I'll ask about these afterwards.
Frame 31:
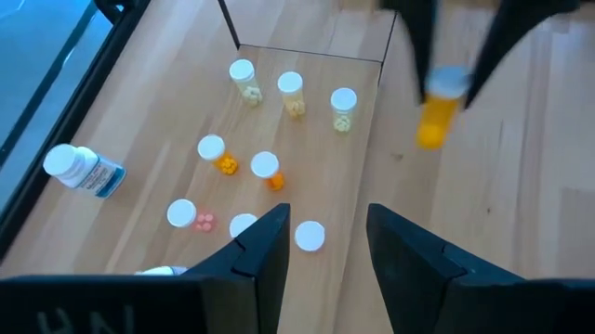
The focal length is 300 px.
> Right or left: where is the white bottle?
left
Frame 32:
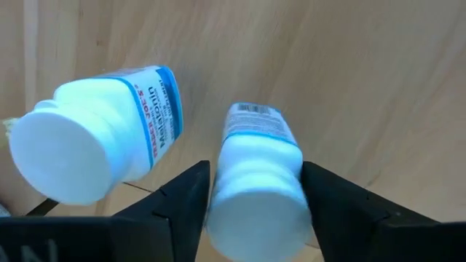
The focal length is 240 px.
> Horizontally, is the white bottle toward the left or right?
left
